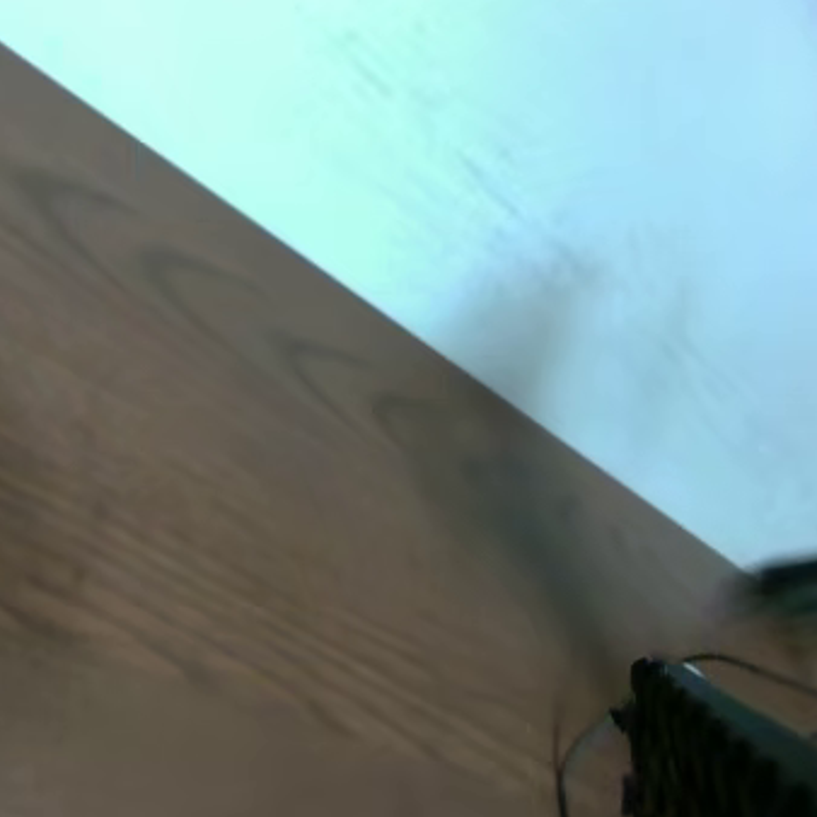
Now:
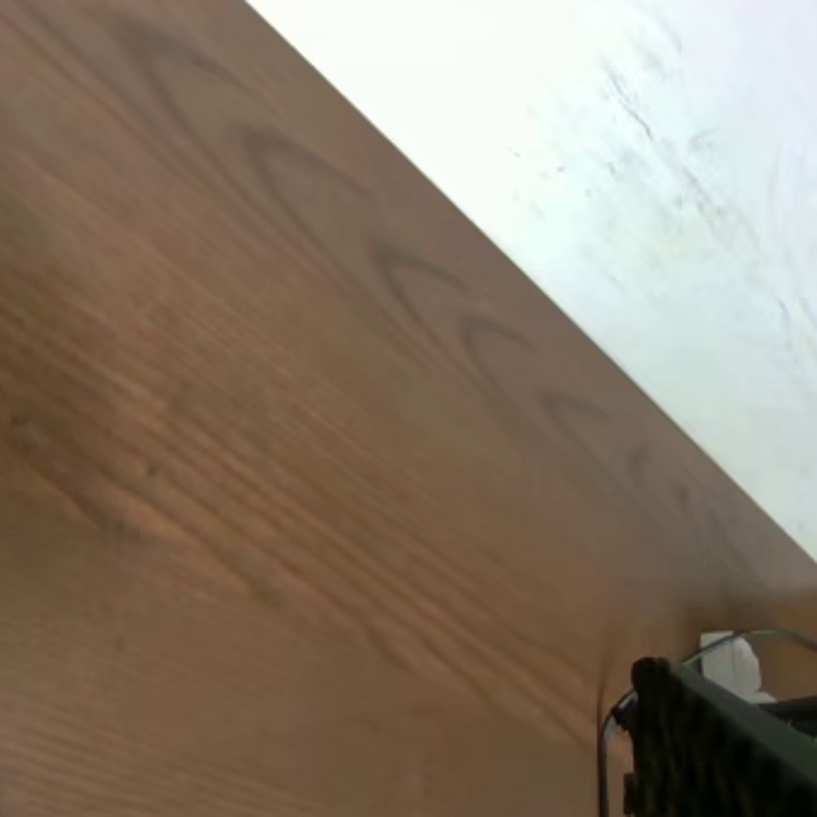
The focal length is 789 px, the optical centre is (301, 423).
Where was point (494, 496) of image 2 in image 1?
[422, 560]
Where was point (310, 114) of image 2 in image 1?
[207, 231]
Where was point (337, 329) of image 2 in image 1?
[249, 422]
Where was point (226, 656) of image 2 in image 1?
[165, 742]
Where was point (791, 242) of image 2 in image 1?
[662, 293]
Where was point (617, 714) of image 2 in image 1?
[574, 757]
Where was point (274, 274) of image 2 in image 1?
[183, 378]
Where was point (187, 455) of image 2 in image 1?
[111, 555]
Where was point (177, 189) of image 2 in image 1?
[84, 314]
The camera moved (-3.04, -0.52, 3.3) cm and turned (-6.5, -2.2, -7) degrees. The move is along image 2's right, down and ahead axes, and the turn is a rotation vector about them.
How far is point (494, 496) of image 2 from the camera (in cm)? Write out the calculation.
Match in image 1: (422, 560)
Lens distortion: small
Without the rotation = (422, 560) rotated by (6.5, 2.2, 7) degrees = (439, 485)
Disparity in x = 439 − 494 = -55 px
Pixels from centre = 439 − 301 = 138 px
Depth = (focal length × move right − pixels from centre × move ahead) / disparity = (789 × (-3.04) − 138 × 3.3) / (-55) = (-2398.56 − 455.4) / (-55) = -2853.96 / (-55) = 51.9 cm
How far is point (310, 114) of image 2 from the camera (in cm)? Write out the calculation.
Match in image 1: (207, 231)
Lens distortion: small
Without the rotation = (207, 231) rotated by (6.5, 2.2, 7) degrees = (265, 125)
Disparity in x = 265 − 310 = -45 px
Pixels from centre = 265 − 301 = -36 px
Depth = (focal length × move right − pixels from centre × move ahead) / disparity = (789 × (-3.04) − (-36) × 3.3) / (-45) = (-2398.56 − (-118.8)) / (-45) = -2279.76 / (-45) = 50.7 cm
